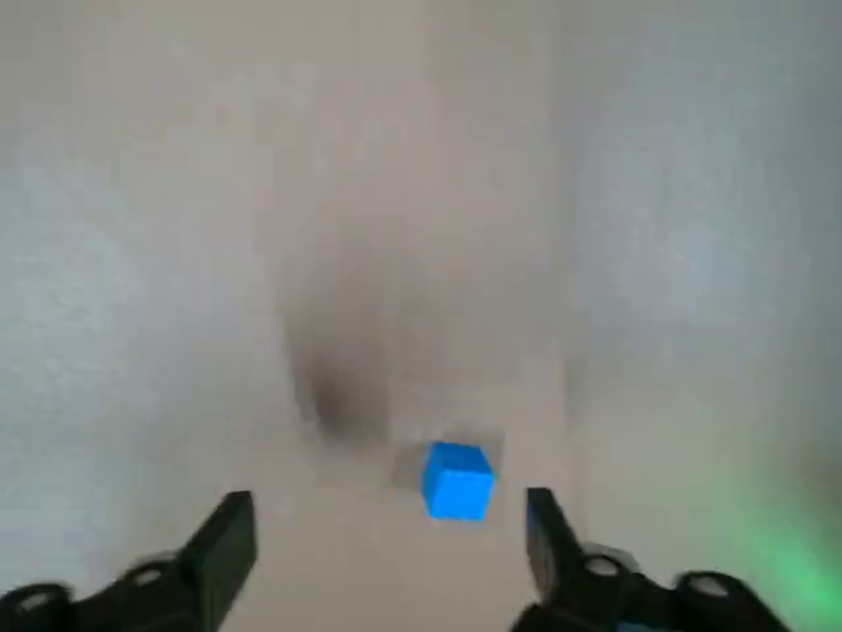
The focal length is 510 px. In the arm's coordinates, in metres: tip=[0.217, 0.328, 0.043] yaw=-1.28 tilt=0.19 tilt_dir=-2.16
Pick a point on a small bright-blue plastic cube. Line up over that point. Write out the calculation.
Small bright-blue plastic cube: at (457, 473)
Spot straight below the gripper: (387, 429)
Gap right in the picture: about 0.025 m
Gap up in the picture: about -0.012 m
Picture right, in the arm's axes = (cos(yaw), sin(yaw)) = (cos(-1.28), sin(-1.28)) = (0.287, -0.958)
Picture up, in the arm's axes = (-sin(yaw), cos(yaw)) = (0.958, 0.287)
Move = gap right * picture right + gap up * picture up = 0.025 * (0.287, -0.958) + (-0.012) * (0.958, 0.287) = (-0.004, -0.027) m
Target = tip + move = (0.217, 0.328) + (-0.004, -0.027) = (0.213, 0.301) m
Length of the move = sqrt((-0.004)^2 + (-0.027)^2) = 0.027 m
Lined up already (within 0.02 m)? 0.027 >= 0.02, so no
